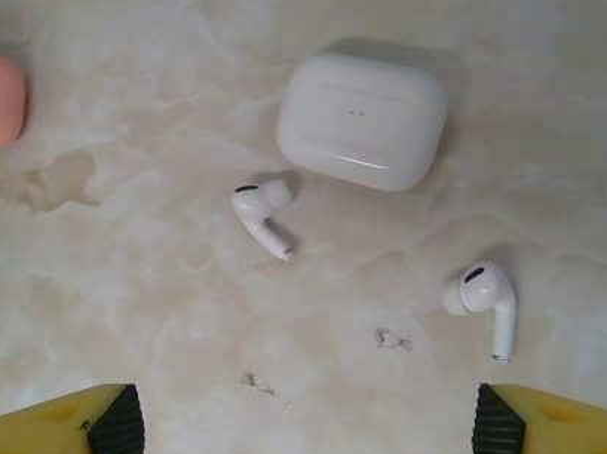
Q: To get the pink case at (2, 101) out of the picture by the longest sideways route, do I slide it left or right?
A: right
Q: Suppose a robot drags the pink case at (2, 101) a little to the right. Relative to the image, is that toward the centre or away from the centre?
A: toward the centre
